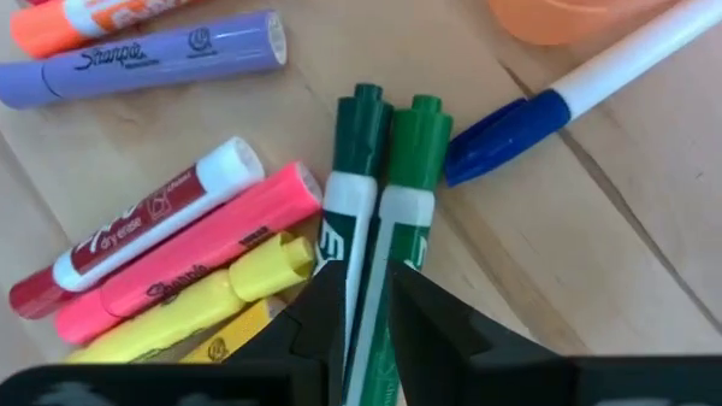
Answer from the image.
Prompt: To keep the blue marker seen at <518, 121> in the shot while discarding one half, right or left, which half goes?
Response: left

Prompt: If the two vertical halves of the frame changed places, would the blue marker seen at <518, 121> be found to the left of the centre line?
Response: yes

